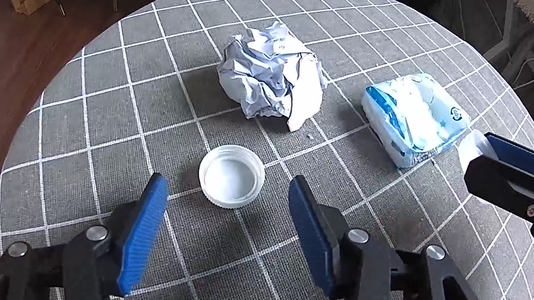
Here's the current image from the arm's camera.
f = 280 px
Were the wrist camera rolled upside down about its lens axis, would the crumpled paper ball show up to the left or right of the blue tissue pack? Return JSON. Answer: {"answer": "right"}
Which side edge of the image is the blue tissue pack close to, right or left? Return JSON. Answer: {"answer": "right"}
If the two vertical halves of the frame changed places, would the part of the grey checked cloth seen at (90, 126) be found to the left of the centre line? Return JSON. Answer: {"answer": "no"}
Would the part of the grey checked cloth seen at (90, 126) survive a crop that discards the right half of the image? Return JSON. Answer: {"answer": "yes"}
